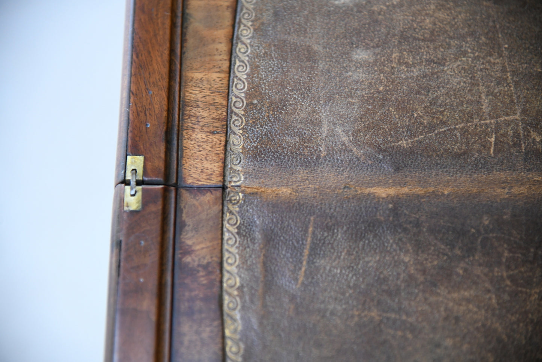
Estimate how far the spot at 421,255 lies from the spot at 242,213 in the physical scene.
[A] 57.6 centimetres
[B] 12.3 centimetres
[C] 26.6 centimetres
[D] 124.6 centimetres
[B] 12.3 centimetres

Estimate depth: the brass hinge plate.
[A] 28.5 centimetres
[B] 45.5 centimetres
[A] 28.5 centimetres

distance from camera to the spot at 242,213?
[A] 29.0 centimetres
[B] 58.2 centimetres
[A] 29.0 centimetres

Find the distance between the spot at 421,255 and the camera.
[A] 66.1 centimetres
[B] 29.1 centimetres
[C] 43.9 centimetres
[B] 29.1 centimetres

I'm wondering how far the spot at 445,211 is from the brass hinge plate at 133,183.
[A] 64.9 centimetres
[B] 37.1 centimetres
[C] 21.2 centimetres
[C] 21.2 centimetres

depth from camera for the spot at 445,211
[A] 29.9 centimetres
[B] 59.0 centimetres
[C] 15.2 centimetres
[A] 29.9 centimetres

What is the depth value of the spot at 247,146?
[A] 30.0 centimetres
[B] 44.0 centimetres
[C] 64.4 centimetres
[A] 30.0 centimetres

